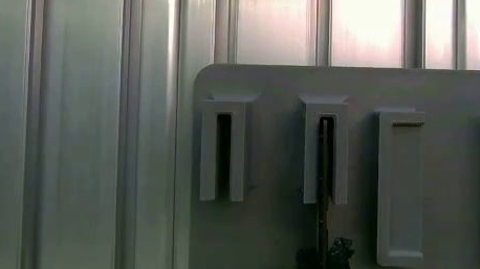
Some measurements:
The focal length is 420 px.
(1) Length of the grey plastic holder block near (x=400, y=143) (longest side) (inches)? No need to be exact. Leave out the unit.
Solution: 2
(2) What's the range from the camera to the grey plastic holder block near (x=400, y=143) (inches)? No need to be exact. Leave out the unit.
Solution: 6
